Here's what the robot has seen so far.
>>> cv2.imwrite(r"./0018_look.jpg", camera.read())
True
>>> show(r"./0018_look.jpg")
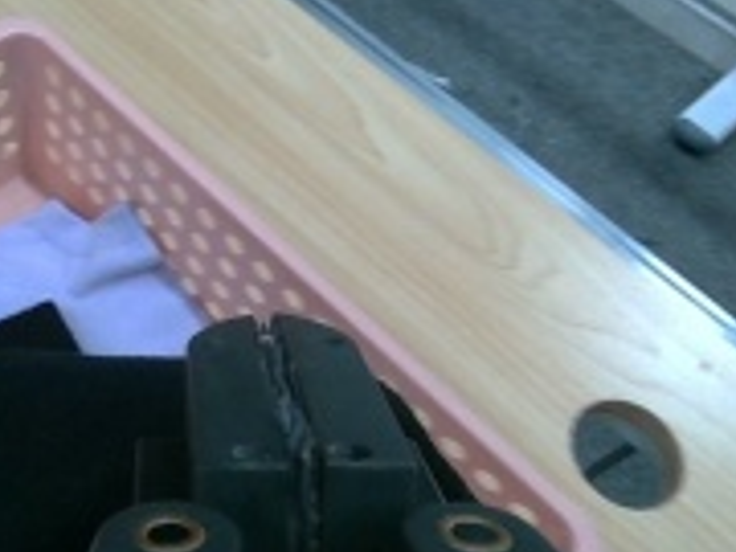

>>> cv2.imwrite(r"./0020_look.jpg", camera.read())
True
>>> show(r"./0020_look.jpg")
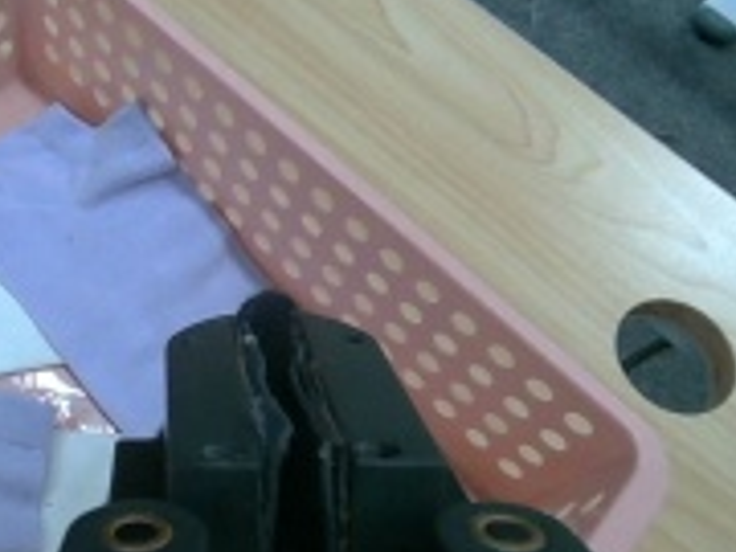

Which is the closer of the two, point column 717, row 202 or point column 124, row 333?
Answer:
Point column 124, row 333
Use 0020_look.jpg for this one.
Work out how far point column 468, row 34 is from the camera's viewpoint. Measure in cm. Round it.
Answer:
44cm
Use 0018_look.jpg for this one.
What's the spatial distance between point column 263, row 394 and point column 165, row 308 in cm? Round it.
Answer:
27cm
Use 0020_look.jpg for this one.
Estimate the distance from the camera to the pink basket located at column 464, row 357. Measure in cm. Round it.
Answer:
30cm
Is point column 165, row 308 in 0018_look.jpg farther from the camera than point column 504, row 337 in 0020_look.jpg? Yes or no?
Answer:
Yes
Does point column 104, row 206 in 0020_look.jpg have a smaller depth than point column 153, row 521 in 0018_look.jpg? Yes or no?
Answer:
No
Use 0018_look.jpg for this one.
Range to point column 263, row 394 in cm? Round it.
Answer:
9cm
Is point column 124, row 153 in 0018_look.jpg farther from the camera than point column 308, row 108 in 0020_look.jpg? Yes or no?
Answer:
No
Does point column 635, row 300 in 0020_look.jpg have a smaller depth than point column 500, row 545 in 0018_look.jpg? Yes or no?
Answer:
No
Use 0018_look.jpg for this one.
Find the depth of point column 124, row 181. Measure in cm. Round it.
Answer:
35cm
